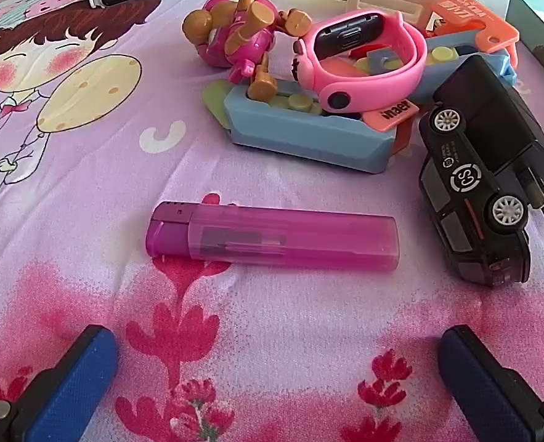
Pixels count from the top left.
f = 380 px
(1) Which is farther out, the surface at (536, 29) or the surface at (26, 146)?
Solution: surface at (536, 29)
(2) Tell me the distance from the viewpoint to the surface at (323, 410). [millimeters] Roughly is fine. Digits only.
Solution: 90
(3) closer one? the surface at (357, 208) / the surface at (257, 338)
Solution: surface at (257, 338)
